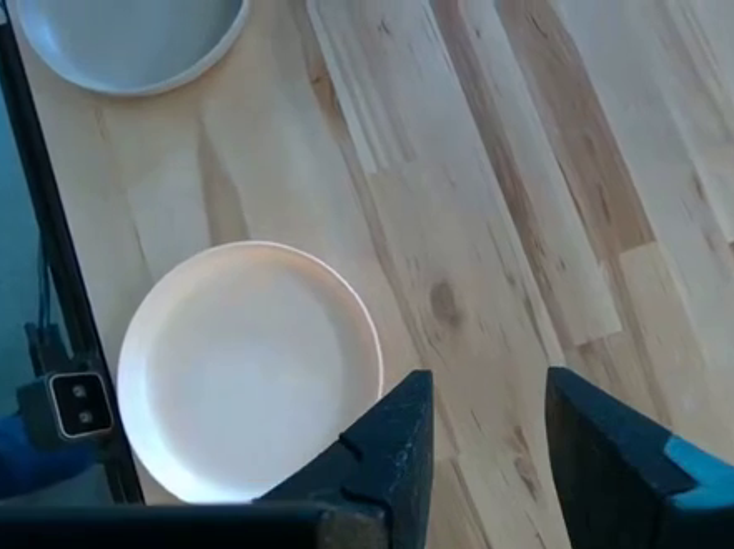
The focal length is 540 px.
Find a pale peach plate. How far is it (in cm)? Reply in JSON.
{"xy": [252, 368], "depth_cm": 38.5}
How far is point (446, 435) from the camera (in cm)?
37.3
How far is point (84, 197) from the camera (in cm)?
41.0
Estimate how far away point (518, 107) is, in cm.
39.0
